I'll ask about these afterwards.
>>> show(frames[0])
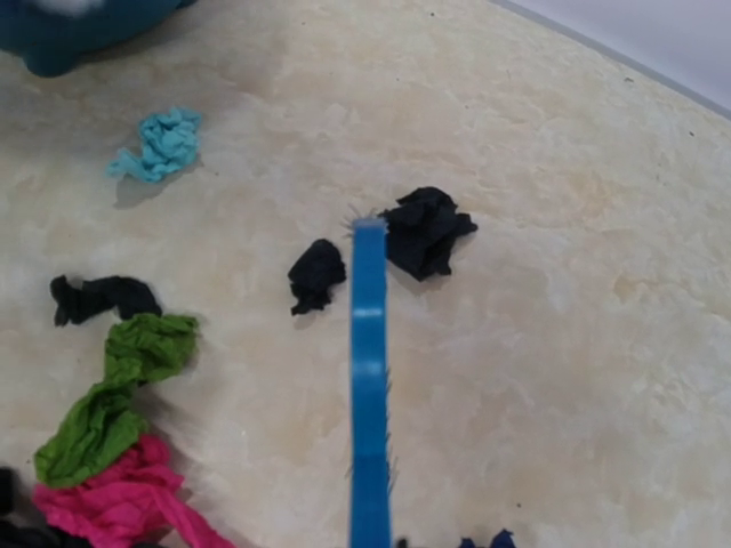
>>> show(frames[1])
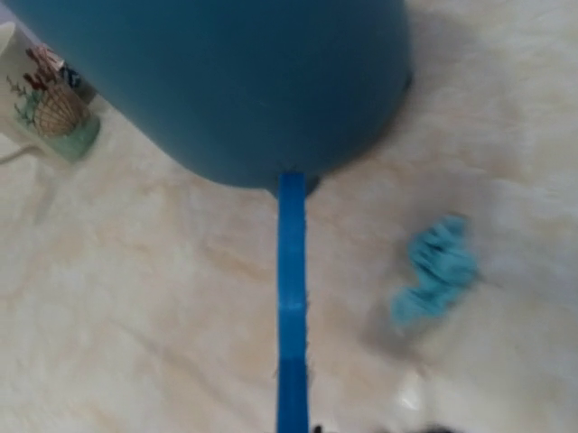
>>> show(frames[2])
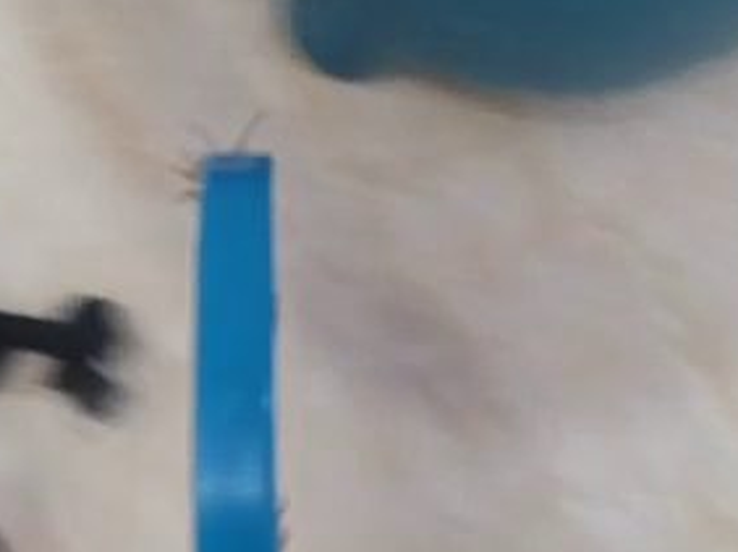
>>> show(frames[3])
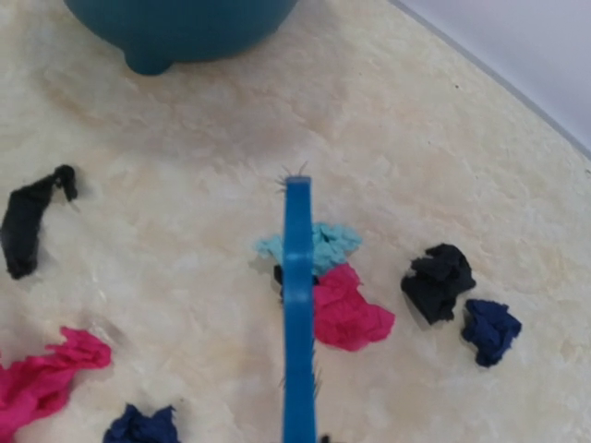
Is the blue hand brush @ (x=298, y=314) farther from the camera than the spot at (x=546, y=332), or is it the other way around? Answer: spot at (x=546, y=332)
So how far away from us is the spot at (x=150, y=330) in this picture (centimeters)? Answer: 26.5
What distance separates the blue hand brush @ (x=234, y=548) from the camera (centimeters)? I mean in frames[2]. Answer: 12.2
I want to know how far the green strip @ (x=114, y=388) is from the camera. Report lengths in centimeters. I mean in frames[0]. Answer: 24.0
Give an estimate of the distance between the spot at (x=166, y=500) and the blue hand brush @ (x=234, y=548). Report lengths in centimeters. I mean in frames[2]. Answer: 17.1
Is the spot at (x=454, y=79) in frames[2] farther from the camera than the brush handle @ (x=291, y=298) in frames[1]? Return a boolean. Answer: true
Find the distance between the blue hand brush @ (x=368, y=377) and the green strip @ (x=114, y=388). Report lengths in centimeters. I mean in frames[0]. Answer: 16.3
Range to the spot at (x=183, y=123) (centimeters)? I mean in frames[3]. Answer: 33.2
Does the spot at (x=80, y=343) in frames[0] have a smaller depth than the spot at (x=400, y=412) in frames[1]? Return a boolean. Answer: false
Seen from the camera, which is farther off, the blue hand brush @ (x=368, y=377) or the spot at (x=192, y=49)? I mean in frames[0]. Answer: spot at (x=192, y=49)
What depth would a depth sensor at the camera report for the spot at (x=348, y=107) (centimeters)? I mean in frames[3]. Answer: 38.8
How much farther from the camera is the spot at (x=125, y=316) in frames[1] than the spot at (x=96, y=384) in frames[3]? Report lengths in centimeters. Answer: 9.1
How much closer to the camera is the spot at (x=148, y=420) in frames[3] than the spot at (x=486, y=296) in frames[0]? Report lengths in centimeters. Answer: 10.3
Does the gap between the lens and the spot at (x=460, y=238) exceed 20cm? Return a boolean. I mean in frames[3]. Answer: true
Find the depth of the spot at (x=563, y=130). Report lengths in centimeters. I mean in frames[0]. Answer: 41.4
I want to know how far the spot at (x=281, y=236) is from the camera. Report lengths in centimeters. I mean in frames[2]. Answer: 32.3
